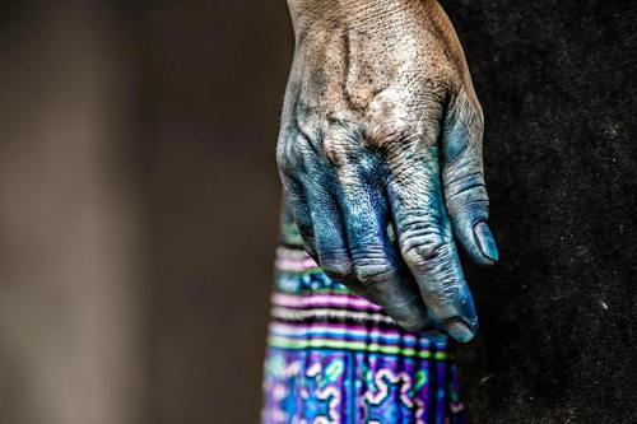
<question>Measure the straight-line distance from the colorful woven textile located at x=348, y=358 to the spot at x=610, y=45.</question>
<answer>19.0 centimeters</answer>
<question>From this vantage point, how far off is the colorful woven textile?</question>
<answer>96.5 centimeters</answer>
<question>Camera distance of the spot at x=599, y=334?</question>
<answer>90.0 centimeters</answer>
